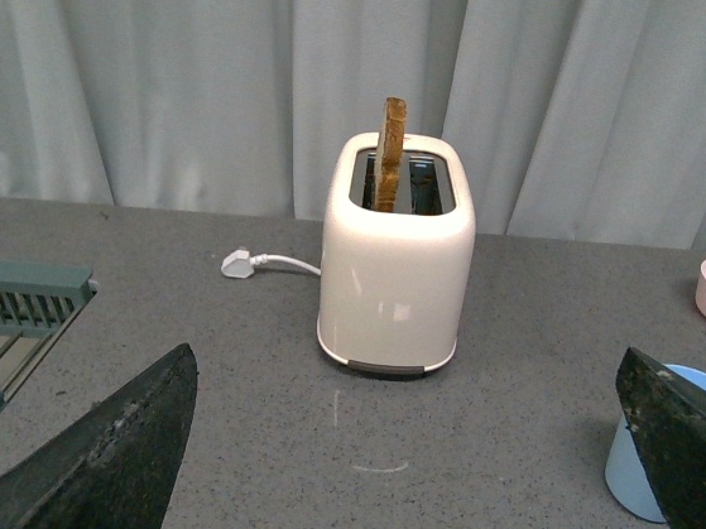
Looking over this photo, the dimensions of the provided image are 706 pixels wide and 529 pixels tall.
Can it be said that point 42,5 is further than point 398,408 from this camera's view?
Yes

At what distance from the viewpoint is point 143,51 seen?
0.634m

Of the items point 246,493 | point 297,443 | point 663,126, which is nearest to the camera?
point 246,493

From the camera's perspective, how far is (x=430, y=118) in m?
0.655

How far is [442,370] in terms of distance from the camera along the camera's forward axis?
1.606ft

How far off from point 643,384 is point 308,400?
0.385 metres

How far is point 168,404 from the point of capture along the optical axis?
0.279 feet

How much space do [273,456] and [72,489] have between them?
361 millimetres

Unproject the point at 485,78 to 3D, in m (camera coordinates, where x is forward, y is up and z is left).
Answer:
(0.605, 0.223, -0.159)

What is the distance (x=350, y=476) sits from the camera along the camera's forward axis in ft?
1.276

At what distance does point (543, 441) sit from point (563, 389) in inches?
2.83

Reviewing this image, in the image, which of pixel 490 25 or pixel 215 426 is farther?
pixel 490 25

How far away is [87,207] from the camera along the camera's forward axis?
2.430 ft

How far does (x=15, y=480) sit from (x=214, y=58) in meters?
0.649

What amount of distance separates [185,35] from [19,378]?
0.429 metres

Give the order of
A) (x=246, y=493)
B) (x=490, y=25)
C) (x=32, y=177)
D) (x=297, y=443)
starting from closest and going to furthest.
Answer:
(x=246, y=493) → (x=297, y=443) → (x=490, y=25) → (x=32, y=177)

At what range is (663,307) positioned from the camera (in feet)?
1.958

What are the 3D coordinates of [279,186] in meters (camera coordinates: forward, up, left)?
(0.723, 0.112, 0.104)

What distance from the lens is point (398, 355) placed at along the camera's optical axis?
1.491ft

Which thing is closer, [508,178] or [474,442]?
[474,442]

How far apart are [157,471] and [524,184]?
658 millimetres

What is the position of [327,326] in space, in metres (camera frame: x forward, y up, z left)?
(0.466, -0.057, 0.023)

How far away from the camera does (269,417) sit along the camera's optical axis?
43.2cm
